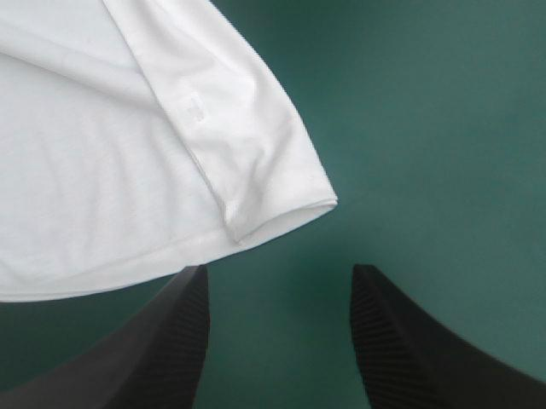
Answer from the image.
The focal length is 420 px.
In the end effector's frame, what displacement reaches the hemmed sleeve? Reply in plain English.
You'd move 29 mm left, 19 mm up and 177 mm forward.
does the gripper need to shift left to line up with the white cloth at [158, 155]
Yes or no?
Yes.
How far must you still advance to be level with the white cloth? Reply in plain English.
About 169 mm along the axis.
